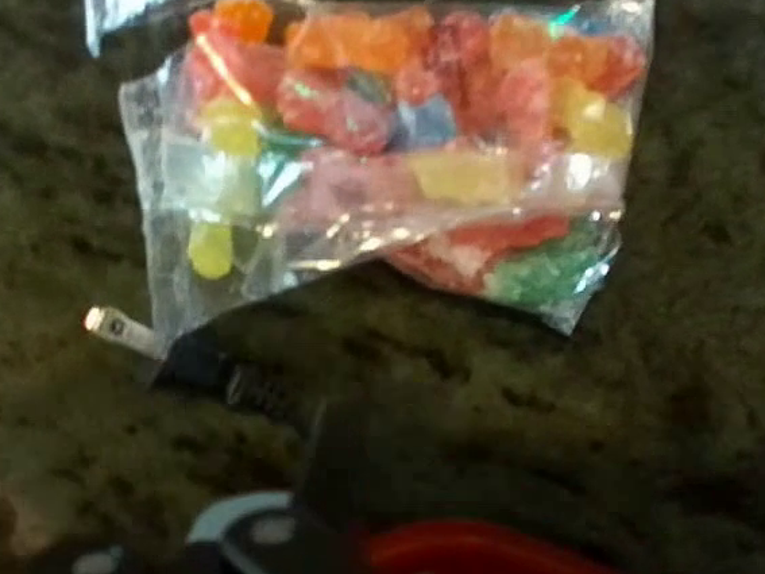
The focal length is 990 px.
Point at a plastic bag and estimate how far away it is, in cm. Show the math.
Position in the image: (401, 134)
Opposite edges: (123, 119), (622, 203)
Size in pixels = √((622 − 123)² + (203 − 119)²) = 506 px
True size ≈ 11.7 cm
Distance = focal length × true size / size in pixels = 990 × 11.7 / 506 = 22.9 cm
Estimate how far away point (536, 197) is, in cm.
23.1
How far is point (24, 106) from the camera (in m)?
0.25
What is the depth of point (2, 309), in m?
0.26
